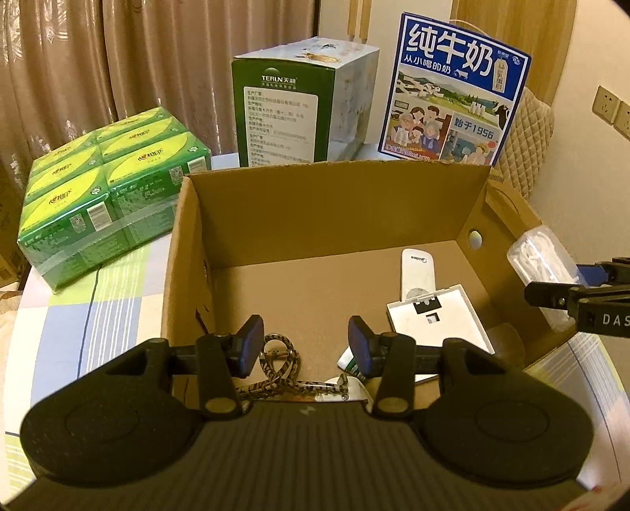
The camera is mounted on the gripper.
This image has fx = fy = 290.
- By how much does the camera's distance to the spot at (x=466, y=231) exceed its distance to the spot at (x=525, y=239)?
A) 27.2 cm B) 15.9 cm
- B)
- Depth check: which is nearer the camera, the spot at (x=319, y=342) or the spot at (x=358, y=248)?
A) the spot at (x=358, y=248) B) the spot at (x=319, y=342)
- B)
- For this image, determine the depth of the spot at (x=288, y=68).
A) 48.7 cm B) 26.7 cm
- B)
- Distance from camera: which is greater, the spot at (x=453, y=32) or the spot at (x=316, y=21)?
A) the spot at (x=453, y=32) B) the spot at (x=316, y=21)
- B)
